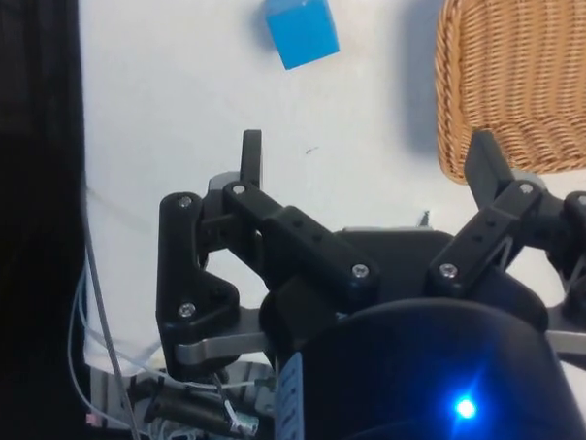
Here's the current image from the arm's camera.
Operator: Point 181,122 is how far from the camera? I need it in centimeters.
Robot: It's about 59.9 centimeters away.
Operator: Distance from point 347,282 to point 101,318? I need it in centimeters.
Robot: About 66.4 centimeters, straight-line.
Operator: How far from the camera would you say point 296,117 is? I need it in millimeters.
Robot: Maybe 595 millimeters.
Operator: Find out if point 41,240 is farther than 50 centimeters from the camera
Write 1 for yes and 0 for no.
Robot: 1
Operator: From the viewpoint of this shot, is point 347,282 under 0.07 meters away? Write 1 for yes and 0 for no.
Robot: 0
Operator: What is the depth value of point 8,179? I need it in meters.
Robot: Roughly 1.369 meters.
